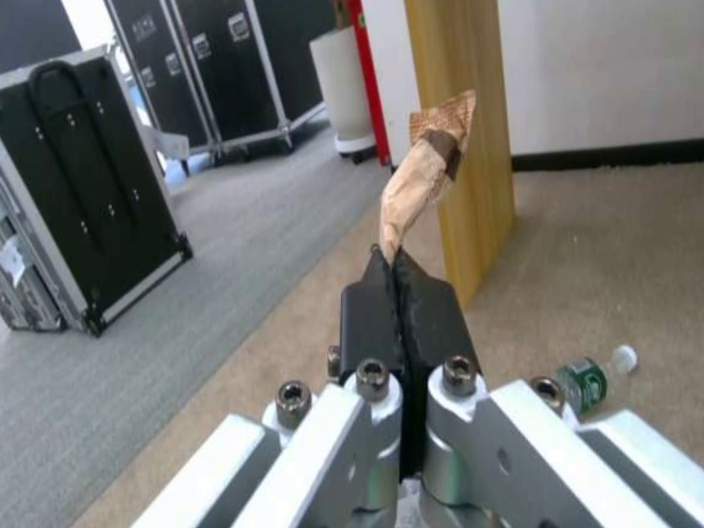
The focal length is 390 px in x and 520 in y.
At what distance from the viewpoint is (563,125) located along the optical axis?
1192mm

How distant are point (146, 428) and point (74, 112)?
3.045 feet

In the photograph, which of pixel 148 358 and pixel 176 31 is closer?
pixel 148 358

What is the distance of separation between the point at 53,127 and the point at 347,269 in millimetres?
1055

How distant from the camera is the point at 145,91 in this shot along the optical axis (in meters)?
3.003

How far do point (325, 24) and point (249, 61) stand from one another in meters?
0.623

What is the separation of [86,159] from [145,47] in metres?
1.750

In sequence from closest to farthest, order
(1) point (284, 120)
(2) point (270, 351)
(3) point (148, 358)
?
(2) point (270, 351) < (3) point (148, 358) < (1) point (284, 120)

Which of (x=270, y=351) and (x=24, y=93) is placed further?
(x=24, y=93)

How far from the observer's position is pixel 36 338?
1.615 metres

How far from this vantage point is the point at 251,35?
224.3 centimetres

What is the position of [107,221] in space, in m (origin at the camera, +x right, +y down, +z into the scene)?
(-0.913, -0.119, 1.455)

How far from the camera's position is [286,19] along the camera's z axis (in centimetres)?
237.8

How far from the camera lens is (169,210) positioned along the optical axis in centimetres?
166.0

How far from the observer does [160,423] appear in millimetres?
959

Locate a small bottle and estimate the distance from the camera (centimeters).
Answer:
(592,380), 58.5 centimeters

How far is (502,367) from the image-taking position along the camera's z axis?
0.742 metres

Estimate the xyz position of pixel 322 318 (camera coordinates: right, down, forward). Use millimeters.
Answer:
(-79, 112, 1066)
